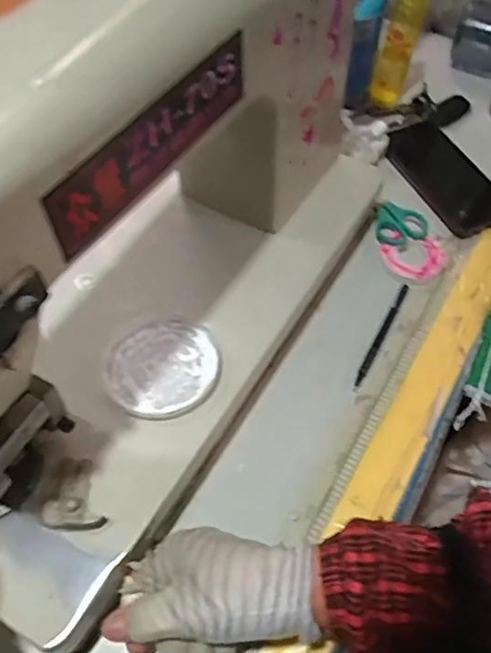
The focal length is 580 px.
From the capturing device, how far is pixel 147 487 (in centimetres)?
39.5

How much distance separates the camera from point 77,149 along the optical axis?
0.874 feet

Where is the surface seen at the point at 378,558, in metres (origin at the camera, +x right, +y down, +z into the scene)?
(0.074, 0.129, 0.315)

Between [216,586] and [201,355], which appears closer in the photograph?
[216,586]

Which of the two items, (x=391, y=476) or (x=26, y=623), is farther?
(x=391, y=476)

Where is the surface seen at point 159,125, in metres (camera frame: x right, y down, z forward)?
(-0.045, -0.106, 0.308)

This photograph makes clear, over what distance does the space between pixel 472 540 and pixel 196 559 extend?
0.530ft

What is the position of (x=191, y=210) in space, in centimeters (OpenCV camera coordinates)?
(-5.3, -11.3, 56.6)

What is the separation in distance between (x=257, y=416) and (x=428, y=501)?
15.13 inches

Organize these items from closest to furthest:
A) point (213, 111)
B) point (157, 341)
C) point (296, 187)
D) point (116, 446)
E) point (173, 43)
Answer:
point (173, 43)
point (213, 111)
point (116, 446)
point (157, 341)
point (296, 187)

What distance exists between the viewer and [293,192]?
1.690ft

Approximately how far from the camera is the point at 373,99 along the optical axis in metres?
0.72

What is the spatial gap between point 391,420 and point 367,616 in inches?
7.99

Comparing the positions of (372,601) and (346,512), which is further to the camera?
(346,512)

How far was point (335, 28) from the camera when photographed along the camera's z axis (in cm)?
44.5

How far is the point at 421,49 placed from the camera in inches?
31.15

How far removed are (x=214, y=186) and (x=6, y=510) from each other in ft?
1.01

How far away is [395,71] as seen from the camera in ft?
2.29

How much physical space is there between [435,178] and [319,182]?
0.929 feet

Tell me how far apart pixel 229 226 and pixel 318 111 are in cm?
13.3

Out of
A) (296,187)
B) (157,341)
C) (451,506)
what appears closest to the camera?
(157,341)

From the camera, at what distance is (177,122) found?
0.32 meters

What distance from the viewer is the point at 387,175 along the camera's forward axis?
0.67m
